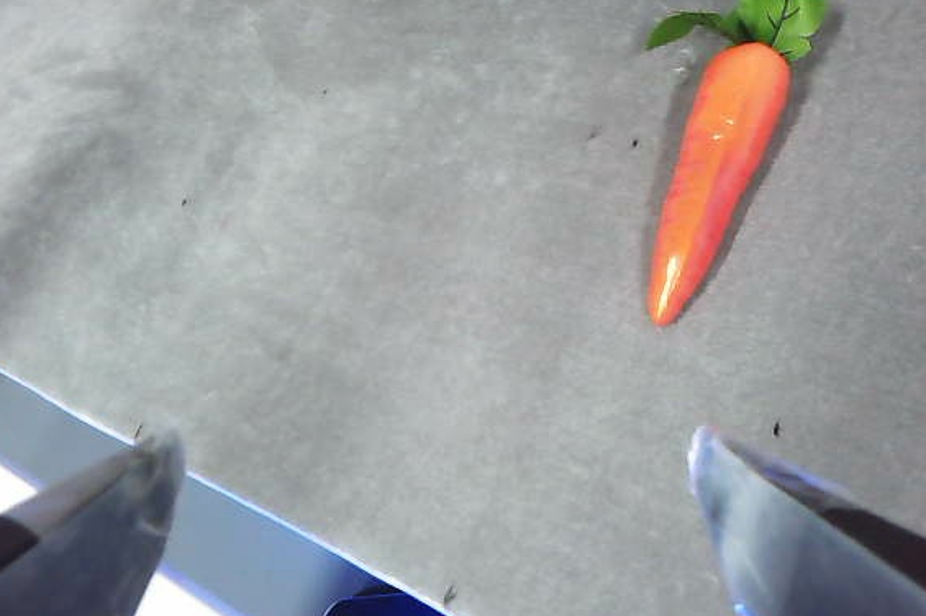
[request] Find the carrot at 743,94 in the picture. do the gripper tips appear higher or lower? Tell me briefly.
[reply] The gripper tips are lower in the picture.
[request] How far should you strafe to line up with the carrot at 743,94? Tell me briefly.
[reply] Looks like 0.139 m to the right.
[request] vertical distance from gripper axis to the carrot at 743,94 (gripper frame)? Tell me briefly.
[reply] Estimate: 0.039 m up.
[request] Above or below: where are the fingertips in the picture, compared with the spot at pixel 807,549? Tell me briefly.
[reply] The fingertips appear above the spot at pixel 807,549 in the picture.
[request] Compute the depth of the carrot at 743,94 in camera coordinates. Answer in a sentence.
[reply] I'd estimate 0.345 m.
